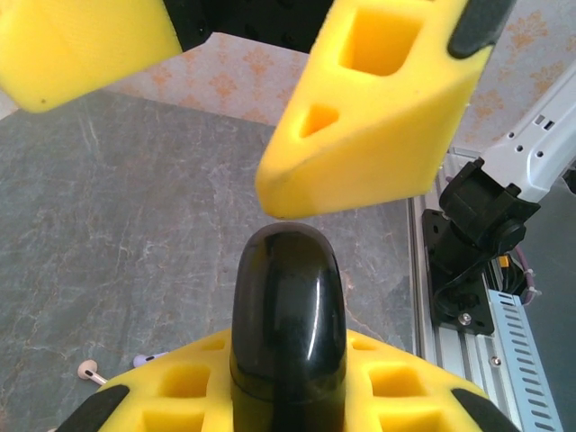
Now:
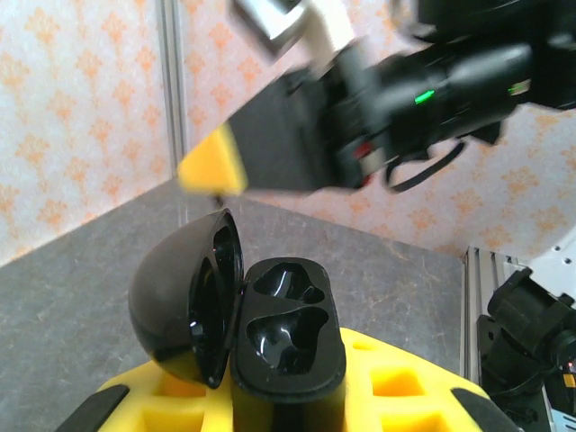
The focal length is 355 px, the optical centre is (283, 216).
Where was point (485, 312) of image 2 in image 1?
[433, 207]
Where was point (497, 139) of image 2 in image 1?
moved
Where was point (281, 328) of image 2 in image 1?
moved
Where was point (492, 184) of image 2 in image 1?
hidden
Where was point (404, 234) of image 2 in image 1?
hidden
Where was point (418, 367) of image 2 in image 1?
on the gripper
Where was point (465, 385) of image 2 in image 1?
on the gripper
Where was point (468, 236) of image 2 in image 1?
hidden
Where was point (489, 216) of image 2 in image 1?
hidden
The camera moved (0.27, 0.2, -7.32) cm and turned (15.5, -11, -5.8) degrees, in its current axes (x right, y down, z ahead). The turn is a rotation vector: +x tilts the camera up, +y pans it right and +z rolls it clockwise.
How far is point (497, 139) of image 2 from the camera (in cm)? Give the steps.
Same point in image 1: it moved, so can't triangulate
Depth by eye ≈ 23.2 cm
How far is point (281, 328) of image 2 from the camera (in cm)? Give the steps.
Same point in image 1: it moved, so can't triangulate
Depth by eye ≈ 7.0 cm
